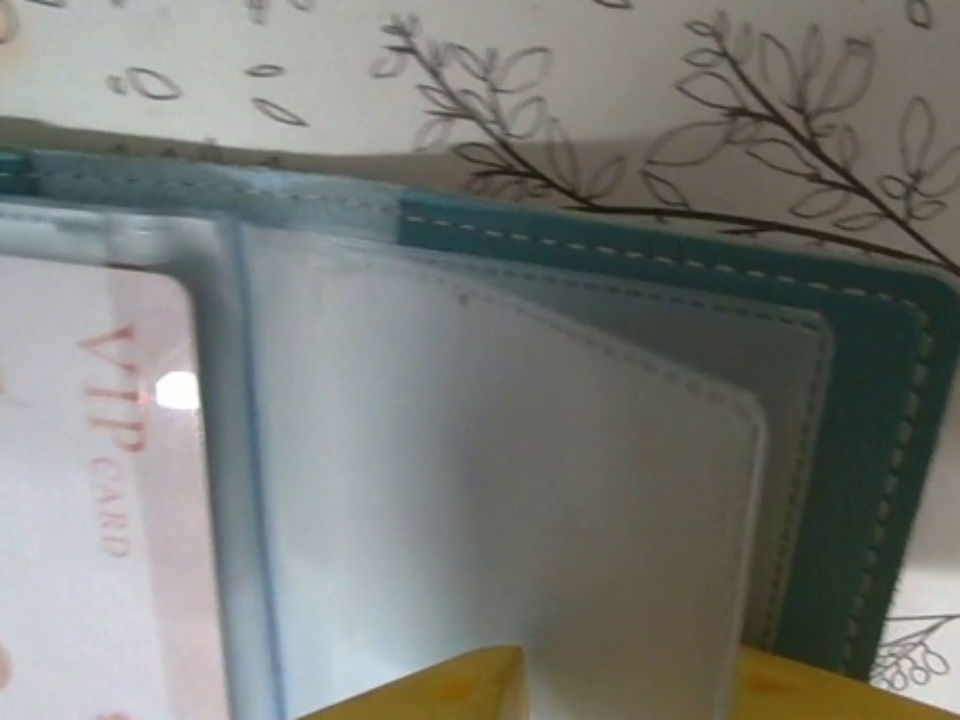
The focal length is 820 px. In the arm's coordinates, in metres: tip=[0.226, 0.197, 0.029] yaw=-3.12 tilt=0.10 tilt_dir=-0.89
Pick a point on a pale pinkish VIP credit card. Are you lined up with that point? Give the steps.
Pale pinkish VIP credit card: pixel (74, 595)
Going straight down, the gripper lands at: (611, 681)
Offset right in the image: about -0.069 m
Offset up in the image: about 0.004 m
Image right, in the arm's axes = (cos(yaw), sin(yaw)) = (cos(-3.12), sin(-3.12)) = (-1.000, -0.022)
Image up, in the arm's axes = (-sin(yaw), cos(yaw)) = (0.022, -1.000)
Move = offset right * image right + offset up * image up = -0.069 * (-1.000, -0.022) + 0.004 * (0.022, -1.000) = (0.069, -0.002) m
New position = tip + move = (0.226, 0.197) + (0.069, -0.002) = (0.295, 0.195) m
Length of the move = sqrt(0.069^2 + (-0.002)^2) = 0.069 m
Lined up (within 0.02 m)? 0.069 >= 0.02, so no
